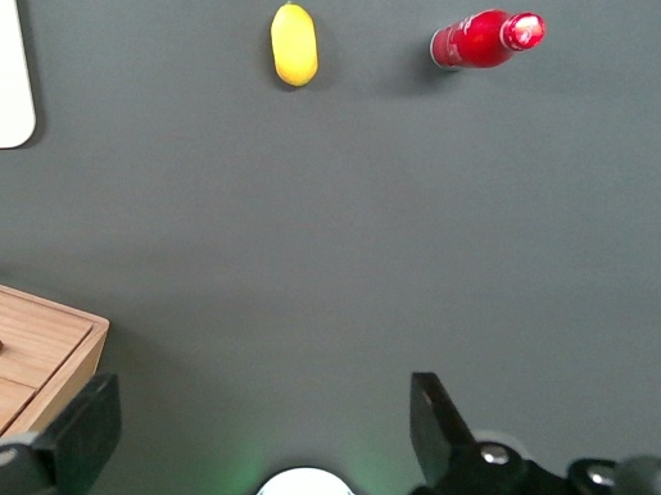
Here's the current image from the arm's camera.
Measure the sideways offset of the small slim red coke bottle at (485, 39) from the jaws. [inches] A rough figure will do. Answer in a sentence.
Seen from the wrist camera, the small slim red coke bottle at (485, 39) is offset from the fingertips by 7 inches to the right.

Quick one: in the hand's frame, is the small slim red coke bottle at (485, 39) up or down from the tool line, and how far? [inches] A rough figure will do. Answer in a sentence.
For the arm to point straight at the small slim red coke bottle at (485, 39), its up/down shift in the gripper frame is 6 inches up.

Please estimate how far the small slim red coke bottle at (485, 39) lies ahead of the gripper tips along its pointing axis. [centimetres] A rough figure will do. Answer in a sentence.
Depth-wise, along the approach, the small slim red coke bottle at (485, 39) lies in front of the fingers by 28 centimetres.

